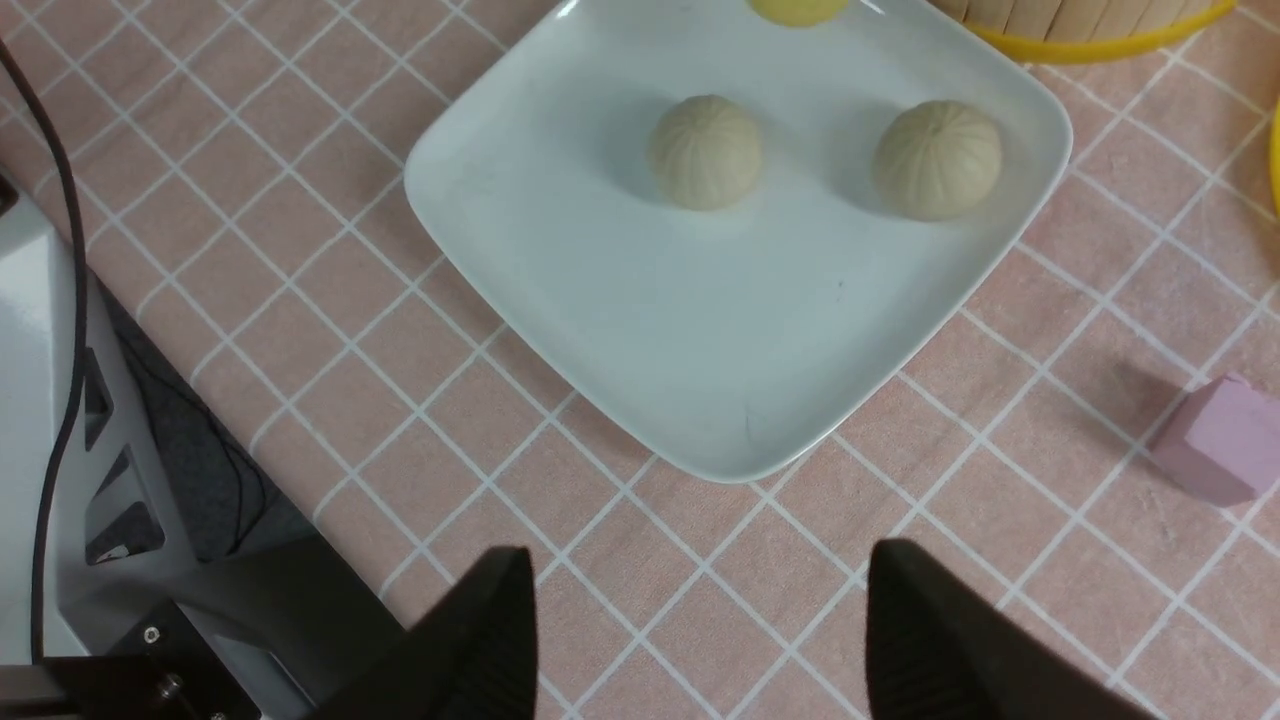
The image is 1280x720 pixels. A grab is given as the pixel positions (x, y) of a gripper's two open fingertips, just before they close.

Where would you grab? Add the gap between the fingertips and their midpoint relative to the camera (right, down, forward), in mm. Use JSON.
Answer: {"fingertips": [[628, 181], [785, 153]], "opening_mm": 74, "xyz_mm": [22, -98, 423]}

